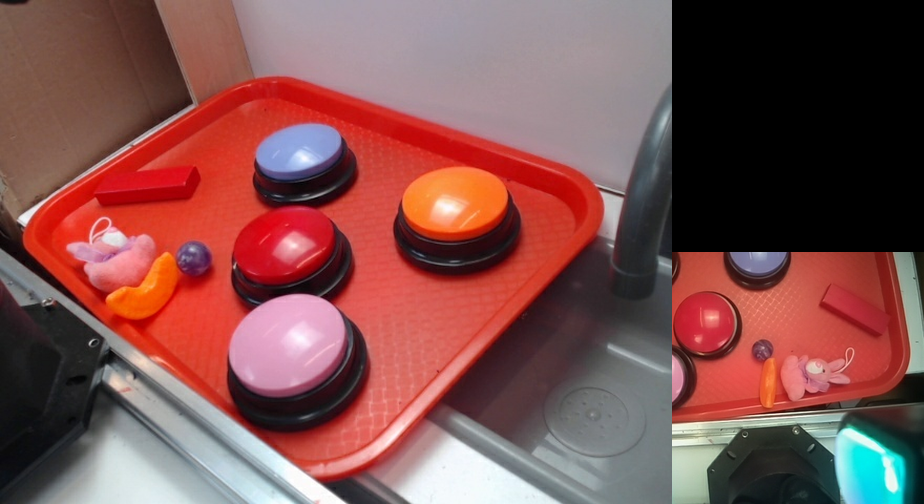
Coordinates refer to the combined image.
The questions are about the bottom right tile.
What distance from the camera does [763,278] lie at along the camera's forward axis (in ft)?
0.877

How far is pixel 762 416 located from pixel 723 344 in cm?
10.0

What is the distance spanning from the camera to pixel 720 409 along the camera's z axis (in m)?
0.276

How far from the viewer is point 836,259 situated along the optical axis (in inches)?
12.05

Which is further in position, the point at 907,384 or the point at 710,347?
the point at 907,384

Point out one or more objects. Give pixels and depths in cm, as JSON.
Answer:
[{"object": "small glossy dark-purple ball", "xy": [762, 349], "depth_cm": 27.2}, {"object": "red button", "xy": [706, 320], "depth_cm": 24.5}, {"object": "pink plush toy", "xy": [811, 372], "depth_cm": 27.9}, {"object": "red block", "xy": [853, 308], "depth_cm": 30.2}]

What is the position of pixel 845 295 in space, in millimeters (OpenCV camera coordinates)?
(61, -104, 299)

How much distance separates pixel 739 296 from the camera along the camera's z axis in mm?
283

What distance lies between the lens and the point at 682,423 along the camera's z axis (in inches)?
10.44

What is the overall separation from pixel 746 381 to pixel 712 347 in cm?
6.4

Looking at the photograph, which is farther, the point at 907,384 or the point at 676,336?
the point at 907,384

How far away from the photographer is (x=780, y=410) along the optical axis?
0.953ft

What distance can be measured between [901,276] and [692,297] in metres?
0.282

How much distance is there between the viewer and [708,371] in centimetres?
28.1

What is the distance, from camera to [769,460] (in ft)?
0.770

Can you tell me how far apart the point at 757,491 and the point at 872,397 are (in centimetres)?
19.0

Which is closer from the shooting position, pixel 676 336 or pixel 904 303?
pixel 676 336

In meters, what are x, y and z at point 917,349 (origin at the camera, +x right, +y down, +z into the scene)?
(0.164, -0.039, 0.339)
